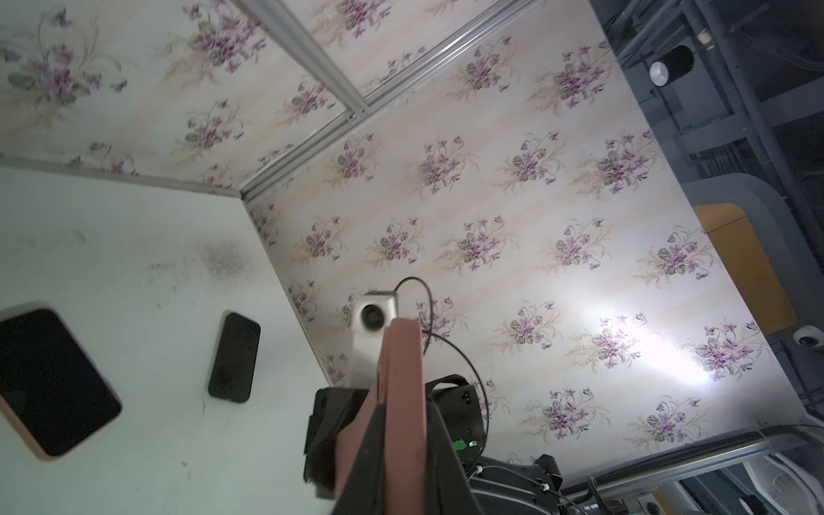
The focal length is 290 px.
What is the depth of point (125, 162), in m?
0.523
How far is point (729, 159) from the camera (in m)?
2.026
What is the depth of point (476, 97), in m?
0.710
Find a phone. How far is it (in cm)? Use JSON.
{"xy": [233, 371], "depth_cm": 51.9}
